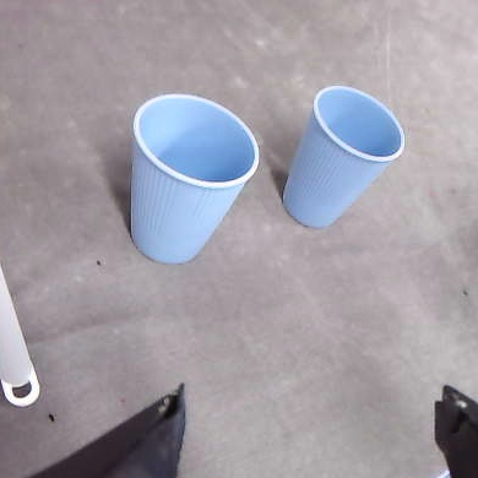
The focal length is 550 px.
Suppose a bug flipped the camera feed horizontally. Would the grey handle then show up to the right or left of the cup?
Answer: Right.
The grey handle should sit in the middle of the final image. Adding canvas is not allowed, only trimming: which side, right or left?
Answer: Right.
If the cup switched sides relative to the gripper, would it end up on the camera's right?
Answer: Yes.
